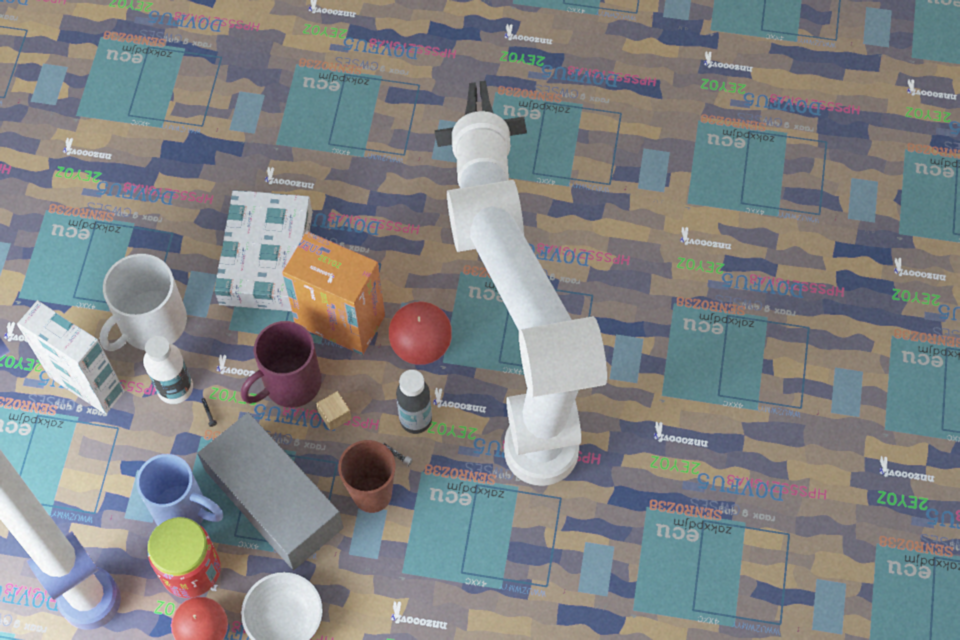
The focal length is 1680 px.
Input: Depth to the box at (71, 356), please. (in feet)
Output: 6.8
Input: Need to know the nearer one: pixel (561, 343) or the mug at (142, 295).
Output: pixel (561, 343)
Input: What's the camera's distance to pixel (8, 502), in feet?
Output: 5.7
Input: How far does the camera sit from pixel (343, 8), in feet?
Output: 8.1
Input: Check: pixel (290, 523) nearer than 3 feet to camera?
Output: No
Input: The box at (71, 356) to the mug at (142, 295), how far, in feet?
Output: 0.8
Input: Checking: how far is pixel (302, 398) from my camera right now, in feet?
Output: 7.2
